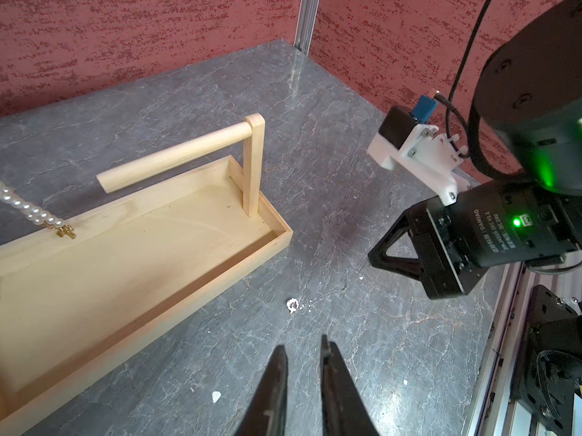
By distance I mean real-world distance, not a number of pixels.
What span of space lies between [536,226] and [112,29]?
58.7 cm

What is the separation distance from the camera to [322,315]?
1.026 ft

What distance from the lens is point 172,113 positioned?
447 millimetres

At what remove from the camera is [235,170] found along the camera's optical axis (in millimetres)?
371

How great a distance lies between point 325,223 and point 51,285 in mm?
333

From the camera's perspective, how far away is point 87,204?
1.094 ft

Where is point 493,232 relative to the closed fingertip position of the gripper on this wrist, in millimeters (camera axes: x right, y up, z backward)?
(129, 41, -60)

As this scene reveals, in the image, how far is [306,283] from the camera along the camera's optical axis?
0.331m

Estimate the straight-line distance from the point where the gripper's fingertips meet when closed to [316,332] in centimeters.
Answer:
22.3

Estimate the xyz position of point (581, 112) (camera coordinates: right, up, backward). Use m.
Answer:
(0.105, 0.036, -0.081)

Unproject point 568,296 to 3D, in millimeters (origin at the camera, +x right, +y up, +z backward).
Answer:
(486, -129, -399)

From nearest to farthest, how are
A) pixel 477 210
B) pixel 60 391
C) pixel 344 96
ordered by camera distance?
pixel 477 210 → pixel 60 391 → pixel 344 96

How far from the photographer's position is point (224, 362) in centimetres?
26.9

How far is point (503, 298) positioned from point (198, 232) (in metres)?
0.481

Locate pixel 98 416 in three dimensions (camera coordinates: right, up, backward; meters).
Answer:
(-0.173, -0.167, -0.232)

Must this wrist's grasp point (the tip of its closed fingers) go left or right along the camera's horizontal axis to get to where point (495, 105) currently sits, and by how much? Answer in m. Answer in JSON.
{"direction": "right", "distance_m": 0.089}

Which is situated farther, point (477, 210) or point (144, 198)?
point (144, 198)

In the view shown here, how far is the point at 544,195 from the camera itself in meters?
0.136

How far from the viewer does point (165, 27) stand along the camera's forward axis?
1.514 ft

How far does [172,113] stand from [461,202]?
460 mm

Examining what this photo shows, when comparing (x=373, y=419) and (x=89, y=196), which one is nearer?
(x=373, y=419)

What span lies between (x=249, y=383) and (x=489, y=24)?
2.200 ft

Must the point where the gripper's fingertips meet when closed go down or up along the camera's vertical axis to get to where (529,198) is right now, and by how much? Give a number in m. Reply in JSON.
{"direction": "up", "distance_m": 0.061}

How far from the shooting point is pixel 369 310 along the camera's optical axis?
12.90 inches

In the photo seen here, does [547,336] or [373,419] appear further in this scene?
[547,336]

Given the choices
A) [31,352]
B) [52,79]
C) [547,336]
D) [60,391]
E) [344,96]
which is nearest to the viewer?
[60,391]
